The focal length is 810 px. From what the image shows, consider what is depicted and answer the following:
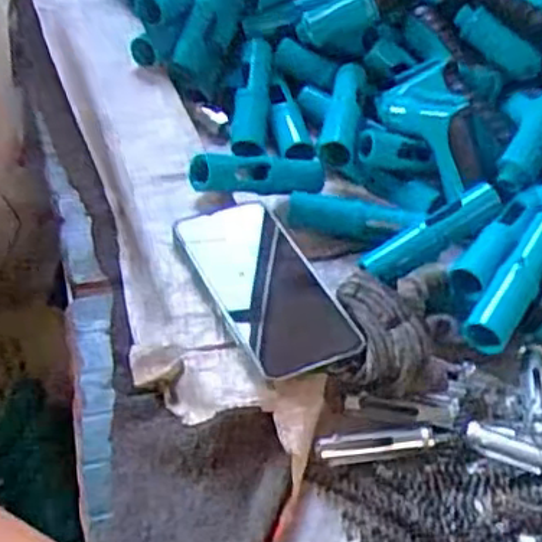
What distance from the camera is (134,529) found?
0.486 m

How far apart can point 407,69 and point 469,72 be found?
0.196 ft

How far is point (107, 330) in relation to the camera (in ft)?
1.915

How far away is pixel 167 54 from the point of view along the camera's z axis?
73.9 centimetres

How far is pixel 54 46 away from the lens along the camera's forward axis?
2.533 ft

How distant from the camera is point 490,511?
0.481 meters

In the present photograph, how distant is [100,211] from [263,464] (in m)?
0.264

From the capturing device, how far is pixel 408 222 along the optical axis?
64.6 cm

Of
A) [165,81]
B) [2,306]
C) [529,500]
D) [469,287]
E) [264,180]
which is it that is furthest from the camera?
[2,306]

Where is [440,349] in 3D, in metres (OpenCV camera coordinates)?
(0.121, 0.056, 0.580)

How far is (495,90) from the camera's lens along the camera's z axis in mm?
690

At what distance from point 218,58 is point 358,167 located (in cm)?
17.6

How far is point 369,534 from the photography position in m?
0.487

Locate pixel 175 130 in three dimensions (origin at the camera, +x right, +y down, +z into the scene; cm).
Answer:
(-7.9, -11.6, 67.5)

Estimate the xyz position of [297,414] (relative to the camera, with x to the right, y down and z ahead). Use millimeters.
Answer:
(17, 88, 505)

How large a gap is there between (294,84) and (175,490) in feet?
1.344

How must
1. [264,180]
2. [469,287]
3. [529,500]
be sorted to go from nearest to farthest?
[529,500] → [469,287] → [264,180]

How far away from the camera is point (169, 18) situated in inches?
28.92

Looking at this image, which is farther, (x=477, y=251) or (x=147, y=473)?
(x=477, y=251)

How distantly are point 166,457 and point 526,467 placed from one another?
222mm

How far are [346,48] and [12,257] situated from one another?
1.439 ft

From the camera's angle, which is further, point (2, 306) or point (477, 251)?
point (2, 306)

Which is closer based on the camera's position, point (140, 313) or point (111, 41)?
point (140, 313)
